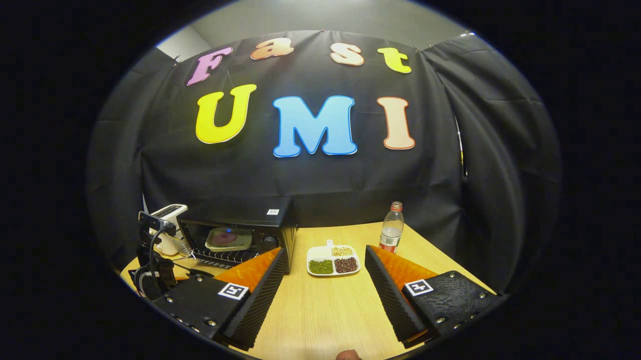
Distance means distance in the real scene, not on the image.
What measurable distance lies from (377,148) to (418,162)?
229 mm

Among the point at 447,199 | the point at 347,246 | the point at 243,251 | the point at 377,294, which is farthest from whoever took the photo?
the point at 447,199

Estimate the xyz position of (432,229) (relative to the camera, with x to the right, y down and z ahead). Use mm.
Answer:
(588, 276, 665)

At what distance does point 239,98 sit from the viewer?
1.718ft

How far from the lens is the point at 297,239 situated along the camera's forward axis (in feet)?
1.89

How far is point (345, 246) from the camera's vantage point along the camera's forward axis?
49.9cm

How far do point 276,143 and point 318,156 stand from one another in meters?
0.17

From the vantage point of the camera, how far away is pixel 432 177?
644 mm

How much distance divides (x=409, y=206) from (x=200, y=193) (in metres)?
0.98

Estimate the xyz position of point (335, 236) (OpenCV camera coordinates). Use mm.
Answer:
(55, 232, 587)

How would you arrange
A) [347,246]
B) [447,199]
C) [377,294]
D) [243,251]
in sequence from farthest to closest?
[447,199]
[347,246]
[243,251]
[377,294]

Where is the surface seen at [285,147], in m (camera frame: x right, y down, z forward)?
(-0.137, -0.156, 0.585)

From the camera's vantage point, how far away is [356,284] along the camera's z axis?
322mm

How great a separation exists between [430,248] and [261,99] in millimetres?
921

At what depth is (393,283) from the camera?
0.242 feet

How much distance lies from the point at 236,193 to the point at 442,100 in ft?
3.82

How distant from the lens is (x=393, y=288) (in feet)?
0.22

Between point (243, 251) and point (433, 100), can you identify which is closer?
point (243, 251)

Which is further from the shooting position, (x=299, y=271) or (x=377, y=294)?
(x=299, y=271)

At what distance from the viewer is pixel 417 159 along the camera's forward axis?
63.5 cm

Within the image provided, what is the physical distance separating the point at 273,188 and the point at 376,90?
66.9 centimetres

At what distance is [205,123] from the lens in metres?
0.52

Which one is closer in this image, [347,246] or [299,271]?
[299,271]
